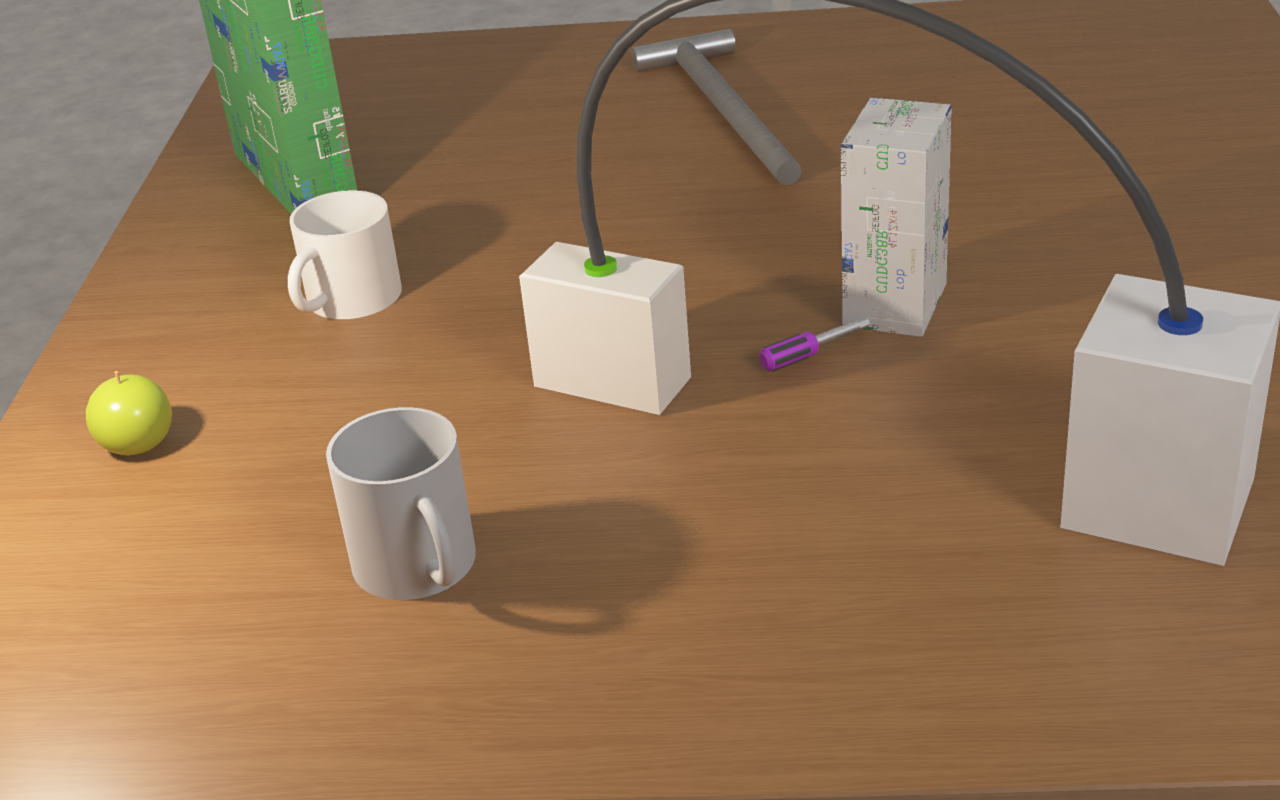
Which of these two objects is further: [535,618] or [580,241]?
[580,241]

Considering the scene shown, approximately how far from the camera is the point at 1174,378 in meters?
1.035

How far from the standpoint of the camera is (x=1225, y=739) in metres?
0.972

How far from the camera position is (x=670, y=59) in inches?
71.36

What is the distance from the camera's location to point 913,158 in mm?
1261

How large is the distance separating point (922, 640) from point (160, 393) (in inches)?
23.80

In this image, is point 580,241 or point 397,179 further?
point 397,179

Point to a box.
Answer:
[895,214]

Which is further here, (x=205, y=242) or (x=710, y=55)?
(x=710, y=55)

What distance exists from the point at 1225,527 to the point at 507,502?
19.11 inches

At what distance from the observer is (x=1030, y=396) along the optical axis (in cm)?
126.8

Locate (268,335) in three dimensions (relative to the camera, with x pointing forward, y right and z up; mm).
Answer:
(1426, -313, 54)

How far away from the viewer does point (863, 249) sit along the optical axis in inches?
51.98

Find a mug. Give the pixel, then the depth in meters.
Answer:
[346, 259], 1.407 meters

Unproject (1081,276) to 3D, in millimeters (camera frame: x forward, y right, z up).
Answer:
(1404, 366, 102)

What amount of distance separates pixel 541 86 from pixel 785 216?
1.325ft

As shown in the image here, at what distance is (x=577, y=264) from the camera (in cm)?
127.5

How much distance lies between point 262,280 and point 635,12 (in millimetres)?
2269

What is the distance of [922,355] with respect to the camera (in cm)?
132.5
